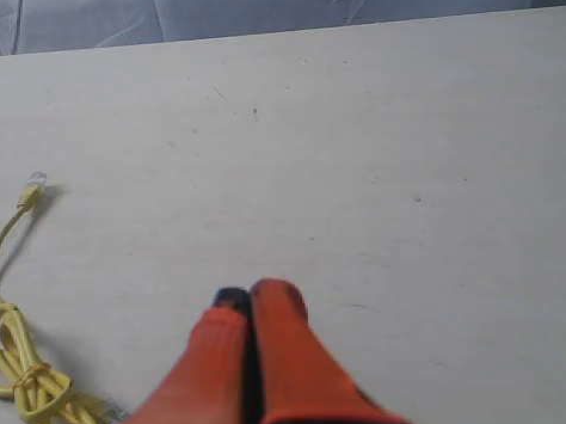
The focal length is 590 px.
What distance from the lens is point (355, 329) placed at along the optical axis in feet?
1.096

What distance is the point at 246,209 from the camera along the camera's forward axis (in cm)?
42.2

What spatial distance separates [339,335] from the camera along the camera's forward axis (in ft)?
1.087

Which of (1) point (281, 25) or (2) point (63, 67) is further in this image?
(1) point (281, 25)

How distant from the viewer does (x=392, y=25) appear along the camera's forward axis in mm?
643

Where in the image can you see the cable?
(24, 363)

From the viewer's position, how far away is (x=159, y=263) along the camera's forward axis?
38.8cm

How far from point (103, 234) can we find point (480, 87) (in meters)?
0.341

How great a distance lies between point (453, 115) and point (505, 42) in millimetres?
146

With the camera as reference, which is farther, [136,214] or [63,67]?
[63,67]

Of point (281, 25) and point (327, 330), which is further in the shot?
point (281, 25)

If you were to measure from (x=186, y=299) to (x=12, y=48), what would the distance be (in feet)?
2.101

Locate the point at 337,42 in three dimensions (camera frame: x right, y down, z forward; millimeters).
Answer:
(58, -182, 626)

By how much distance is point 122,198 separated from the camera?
0.447 meters

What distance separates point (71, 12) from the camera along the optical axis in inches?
30.74

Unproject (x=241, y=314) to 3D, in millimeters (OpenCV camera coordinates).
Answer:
(-7, 18, 102)

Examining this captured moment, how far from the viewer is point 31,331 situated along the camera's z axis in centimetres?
35.3

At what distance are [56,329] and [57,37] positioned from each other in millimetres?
583
